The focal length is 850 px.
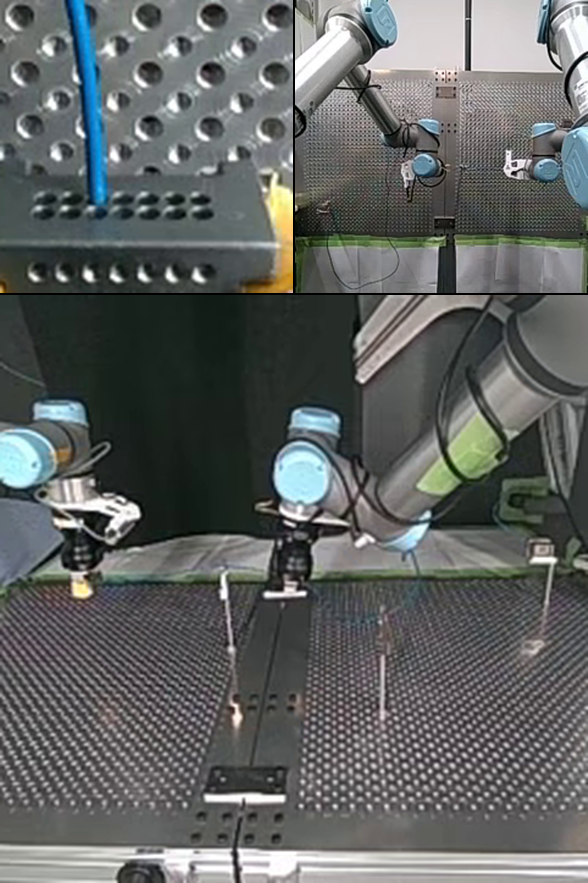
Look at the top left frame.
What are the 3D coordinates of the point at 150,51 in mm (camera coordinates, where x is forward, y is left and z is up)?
(267, -1, 30)

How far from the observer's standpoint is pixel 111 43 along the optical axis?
0.884ft

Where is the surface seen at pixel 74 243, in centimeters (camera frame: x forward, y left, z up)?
(11.0, 0.9, -1.2)

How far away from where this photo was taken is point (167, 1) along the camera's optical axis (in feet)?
0.85

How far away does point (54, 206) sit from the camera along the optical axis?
117mm

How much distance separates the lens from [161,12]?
26.0cm

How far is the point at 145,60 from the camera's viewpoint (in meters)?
0.27

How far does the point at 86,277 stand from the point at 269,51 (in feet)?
0.55

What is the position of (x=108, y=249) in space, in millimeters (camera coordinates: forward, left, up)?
(110, 5, -13)

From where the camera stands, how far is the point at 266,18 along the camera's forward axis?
10.25 inches

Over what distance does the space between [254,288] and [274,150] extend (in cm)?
17.4

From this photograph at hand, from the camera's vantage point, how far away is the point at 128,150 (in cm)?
29.1

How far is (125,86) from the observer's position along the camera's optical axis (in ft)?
0.90

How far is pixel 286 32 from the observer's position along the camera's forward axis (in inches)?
10.30
